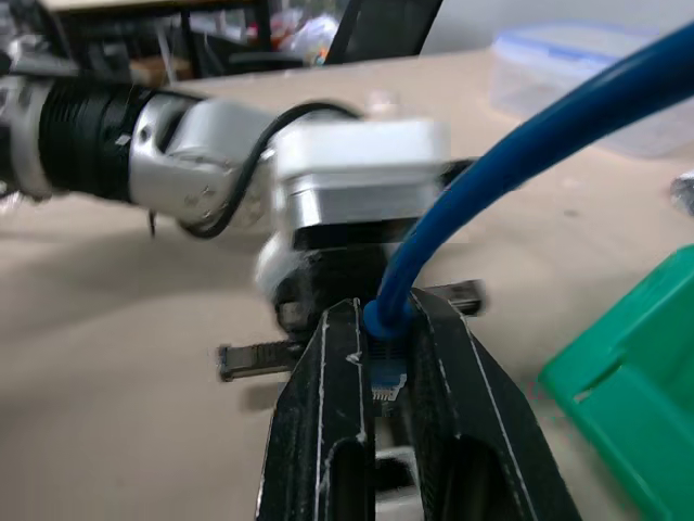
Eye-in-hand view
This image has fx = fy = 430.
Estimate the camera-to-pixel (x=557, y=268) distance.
I'd say 22.6 cm.
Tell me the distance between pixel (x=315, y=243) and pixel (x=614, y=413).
Close to 10.0 cm.
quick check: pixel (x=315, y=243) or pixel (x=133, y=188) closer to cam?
Pixel (x=315, y=243), it seems.
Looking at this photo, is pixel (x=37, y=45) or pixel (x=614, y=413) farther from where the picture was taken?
I think pixel (x=37, y=45).
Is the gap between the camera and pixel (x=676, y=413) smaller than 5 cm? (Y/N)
N
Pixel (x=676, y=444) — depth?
Roughly 11.2 cm from the viewpoint.
